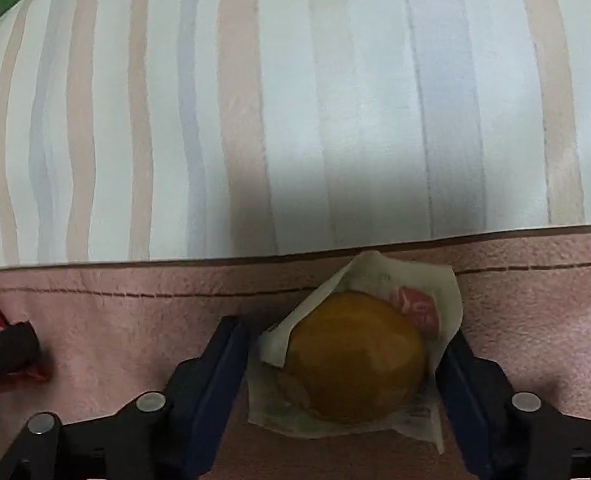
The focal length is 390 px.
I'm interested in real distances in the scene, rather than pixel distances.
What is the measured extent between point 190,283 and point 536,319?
13.7cm

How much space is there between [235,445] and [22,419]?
0.584 feet

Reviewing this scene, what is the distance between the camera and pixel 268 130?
146 mm

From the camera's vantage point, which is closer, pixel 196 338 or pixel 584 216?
pixel 584 216

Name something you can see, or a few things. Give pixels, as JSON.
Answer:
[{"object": "clear wrapper", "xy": [353, 365]}]

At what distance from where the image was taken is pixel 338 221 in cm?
14.1

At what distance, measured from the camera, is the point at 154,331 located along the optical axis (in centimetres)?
17.0

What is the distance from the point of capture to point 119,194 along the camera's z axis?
0.564 ft

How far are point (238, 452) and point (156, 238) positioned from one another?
10.3cm

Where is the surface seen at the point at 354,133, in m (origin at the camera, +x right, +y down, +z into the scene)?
(0.021, -0.038, 0.137)

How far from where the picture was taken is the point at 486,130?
0.122m

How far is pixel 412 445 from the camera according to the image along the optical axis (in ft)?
0.463

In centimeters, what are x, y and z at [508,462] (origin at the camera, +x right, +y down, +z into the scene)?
(4.2, 4.6, 6.3)

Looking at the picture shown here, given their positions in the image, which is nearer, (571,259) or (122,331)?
(571,259)

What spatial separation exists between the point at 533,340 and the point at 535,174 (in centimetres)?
6.1

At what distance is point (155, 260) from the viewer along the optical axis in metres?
0.167

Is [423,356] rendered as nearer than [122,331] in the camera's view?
Yes

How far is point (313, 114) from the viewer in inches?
5.52
